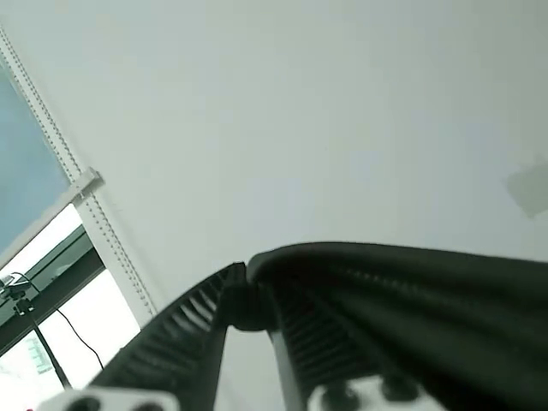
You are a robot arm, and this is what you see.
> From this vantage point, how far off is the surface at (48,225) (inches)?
26.2 inches.
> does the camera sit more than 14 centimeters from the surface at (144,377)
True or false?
False.
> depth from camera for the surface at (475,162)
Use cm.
56.2 centimeters.
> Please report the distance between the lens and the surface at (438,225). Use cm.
55.6 centimeters.
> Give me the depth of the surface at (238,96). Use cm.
64.8 centimeters.
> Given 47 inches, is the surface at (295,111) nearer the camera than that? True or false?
True.
